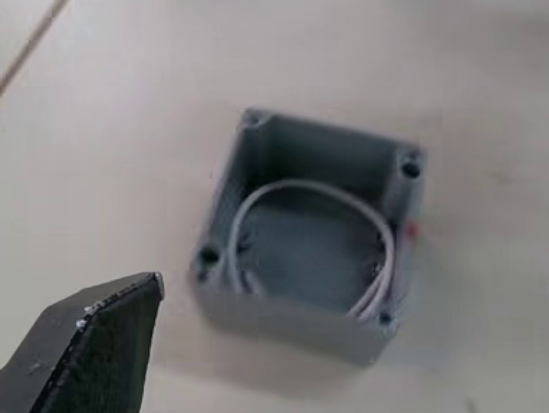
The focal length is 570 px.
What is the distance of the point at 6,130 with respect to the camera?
26.3cm

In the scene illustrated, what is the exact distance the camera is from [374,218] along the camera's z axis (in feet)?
0.721

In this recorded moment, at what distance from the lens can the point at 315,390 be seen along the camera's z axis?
0.208 m

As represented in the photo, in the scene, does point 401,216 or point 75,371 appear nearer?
point 75,371

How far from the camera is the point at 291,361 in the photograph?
8.42 inches

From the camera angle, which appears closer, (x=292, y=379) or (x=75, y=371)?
(x=75, y=371)

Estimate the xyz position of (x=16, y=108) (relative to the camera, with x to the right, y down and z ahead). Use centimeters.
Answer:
(-11.8, -4.4, 26.9)

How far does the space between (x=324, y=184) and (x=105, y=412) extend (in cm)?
16.4

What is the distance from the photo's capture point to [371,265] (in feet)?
0.730

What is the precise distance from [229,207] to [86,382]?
14.8 centimetres

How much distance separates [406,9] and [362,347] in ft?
0.648

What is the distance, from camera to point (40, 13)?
0.301m

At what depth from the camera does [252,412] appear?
203 millimetres

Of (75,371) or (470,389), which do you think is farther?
(470,389)

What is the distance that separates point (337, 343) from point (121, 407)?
0.132 metres

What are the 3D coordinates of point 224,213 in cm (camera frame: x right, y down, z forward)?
(-1.8, 0.3, 21.1)

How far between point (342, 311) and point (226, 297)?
4.9 cm

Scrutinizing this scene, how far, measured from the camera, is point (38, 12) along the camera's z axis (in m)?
0.301

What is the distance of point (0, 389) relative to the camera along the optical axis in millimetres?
63

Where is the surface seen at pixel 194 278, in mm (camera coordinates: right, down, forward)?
(-27, 24, 192)

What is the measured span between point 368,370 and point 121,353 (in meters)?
0.149
